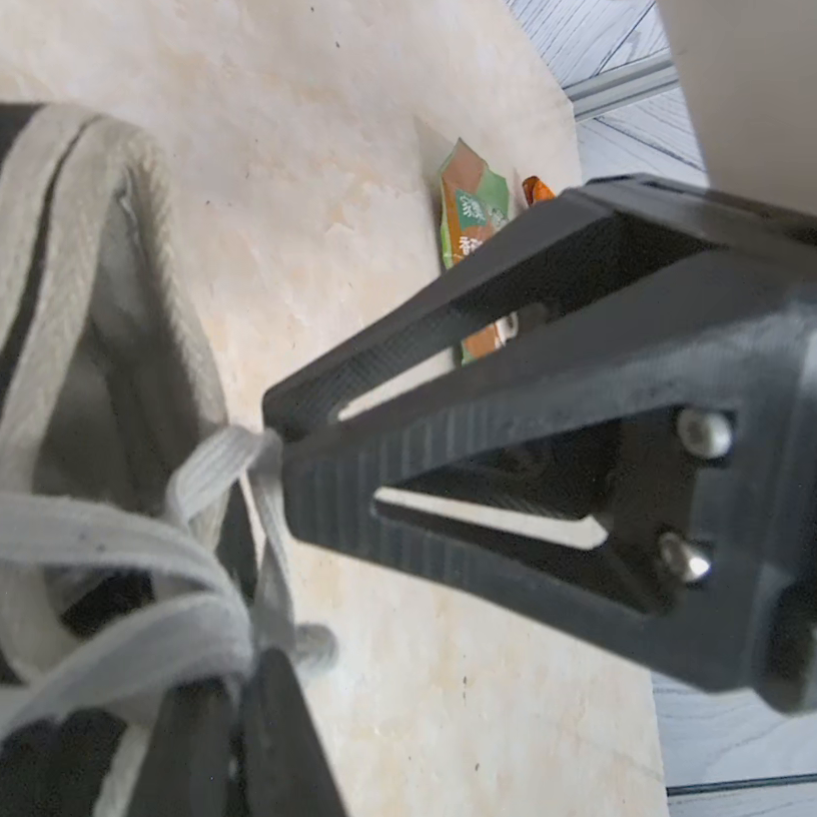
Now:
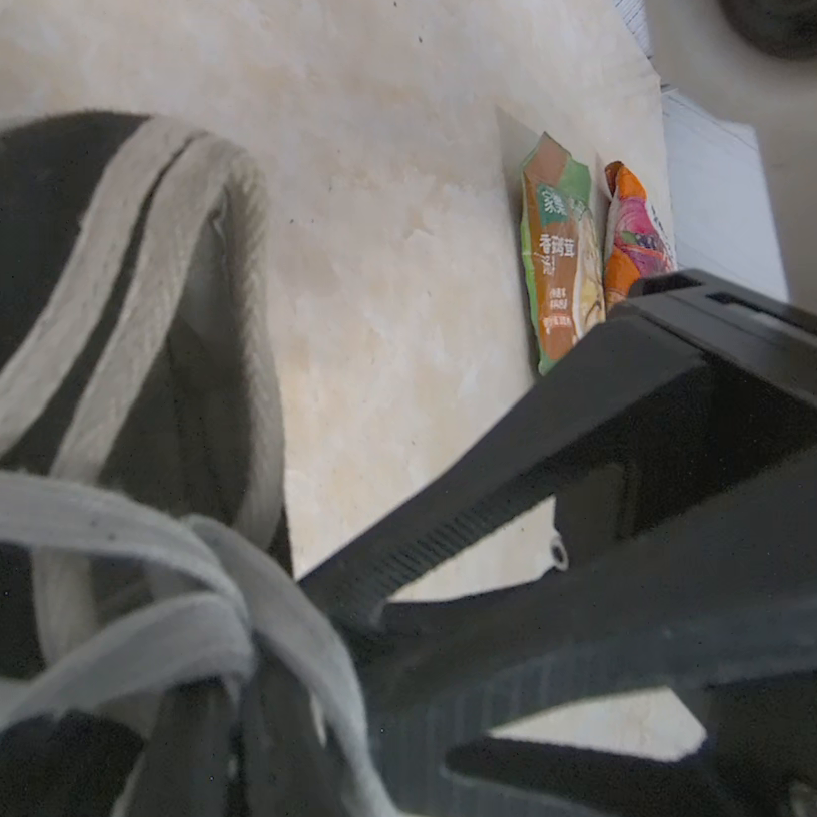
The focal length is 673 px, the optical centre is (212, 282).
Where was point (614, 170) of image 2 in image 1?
[530, 184]
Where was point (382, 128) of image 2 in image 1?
[300, 123]
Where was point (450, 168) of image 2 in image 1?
[369, 168]
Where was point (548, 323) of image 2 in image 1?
hidden
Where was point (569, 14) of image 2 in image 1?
[485, 39]
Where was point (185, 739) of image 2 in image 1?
on the gripper
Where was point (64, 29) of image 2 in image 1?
out of view
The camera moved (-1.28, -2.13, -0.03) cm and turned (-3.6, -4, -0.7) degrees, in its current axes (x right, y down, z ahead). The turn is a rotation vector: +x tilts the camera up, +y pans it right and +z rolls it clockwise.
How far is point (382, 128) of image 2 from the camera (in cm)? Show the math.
In image 1: (300, 123)
Lens distortion: small, but non-square pixels can throw off triangulation
Depth by eye ≈ 28.9 cm
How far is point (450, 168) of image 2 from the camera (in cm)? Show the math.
In image 1: (369, 168)
Lens distortion: small
Without the rotation = (369, 168) rotated by (3.6, 4, 0.7) degrees = (424, 124)
Parallax in y = 124 - 168 = -44 px
Pixels from centre = 124 - 282 = -158 px
Depth = (focal length * move down - pixels from centre * move ahead) / parallax = (673 * (-2.13) - (-158) * (-0.03)) / (-44) = (-1433.49 - 4.74) / (-44) = -1438.23 / (-44) = 32.7 cm
